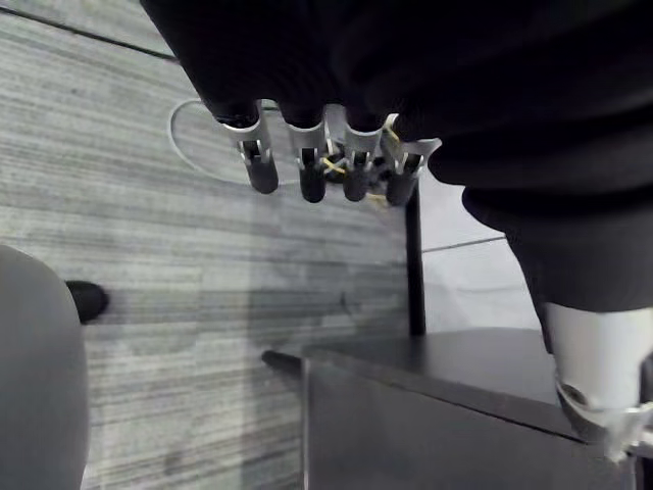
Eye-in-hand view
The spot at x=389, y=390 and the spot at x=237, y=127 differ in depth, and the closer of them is the spot at x=237, y=127.
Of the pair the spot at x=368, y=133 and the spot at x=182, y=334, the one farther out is the spot at x=182, y=334.
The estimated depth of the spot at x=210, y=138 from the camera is 65.4 cm.
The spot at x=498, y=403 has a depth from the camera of 19.4 cm.
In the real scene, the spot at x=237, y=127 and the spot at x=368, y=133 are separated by 5.4 cm, point to point.
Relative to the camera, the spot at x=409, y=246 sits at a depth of 87.2 cm.
